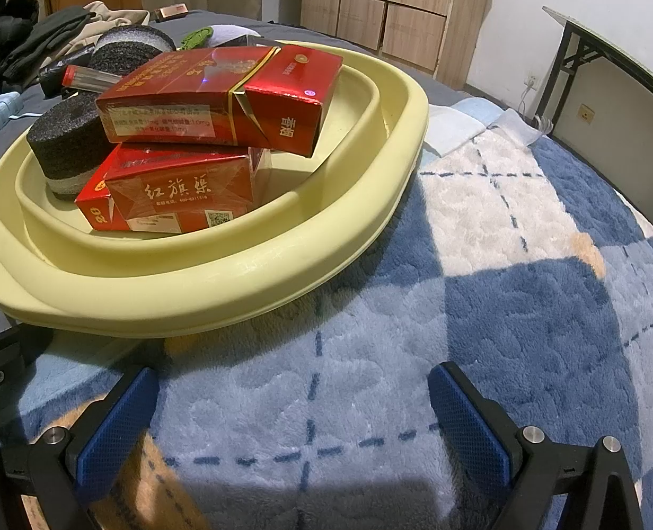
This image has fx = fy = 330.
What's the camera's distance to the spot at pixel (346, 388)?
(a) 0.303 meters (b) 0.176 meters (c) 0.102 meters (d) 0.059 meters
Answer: c
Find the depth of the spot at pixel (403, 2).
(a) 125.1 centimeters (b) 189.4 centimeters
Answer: a
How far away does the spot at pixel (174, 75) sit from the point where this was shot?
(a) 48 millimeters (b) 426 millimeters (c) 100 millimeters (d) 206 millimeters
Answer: c
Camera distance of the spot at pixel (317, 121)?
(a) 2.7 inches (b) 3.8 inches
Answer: b
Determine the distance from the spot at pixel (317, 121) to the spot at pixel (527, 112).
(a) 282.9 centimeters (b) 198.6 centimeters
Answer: b
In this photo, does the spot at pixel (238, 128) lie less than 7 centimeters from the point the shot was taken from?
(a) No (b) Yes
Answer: a
